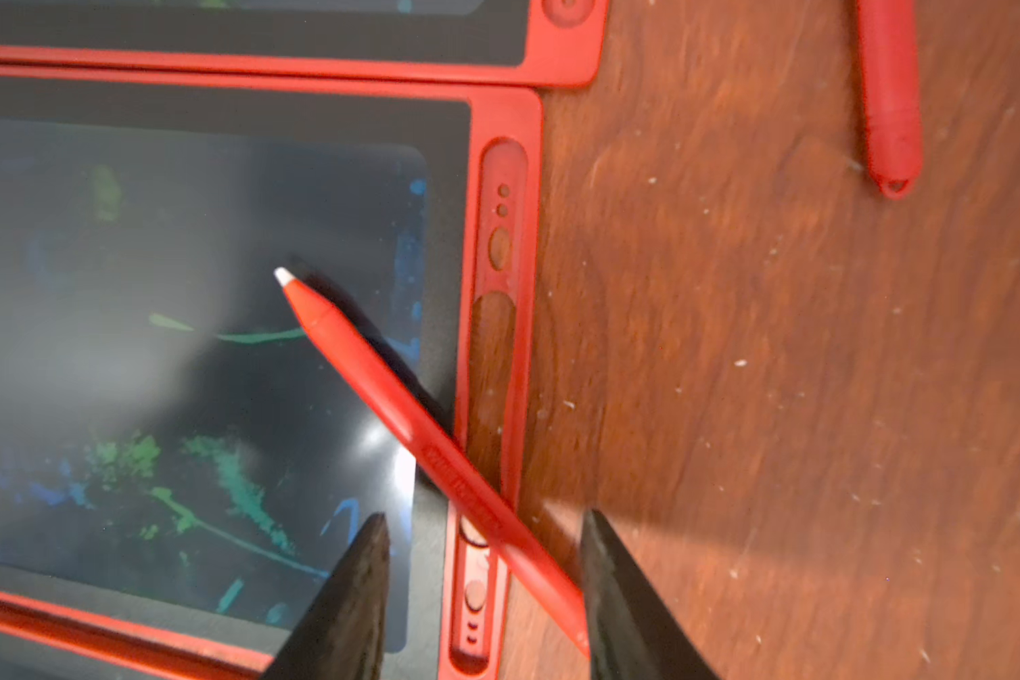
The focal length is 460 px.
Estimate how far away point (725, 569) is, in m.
0.105
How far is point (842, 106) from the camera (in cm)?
8.8
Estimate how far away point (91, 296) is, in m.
0.115
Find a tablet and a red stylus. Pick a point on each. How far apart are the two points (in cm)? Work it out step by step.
Tablet: pixel (129, 465), depth ≈ 12.1 cm
Red stylus: pixel (891, 174), depth ≈ 8.5 cm
Difference in the image plane ≈ 18.3 cm
Depth difference = 12.1 − 8.5 = 3.6 cm
Distance = √(difference in the image plane² + depth difference²) = √(18.3² + 3.6²) = 18.7 cm
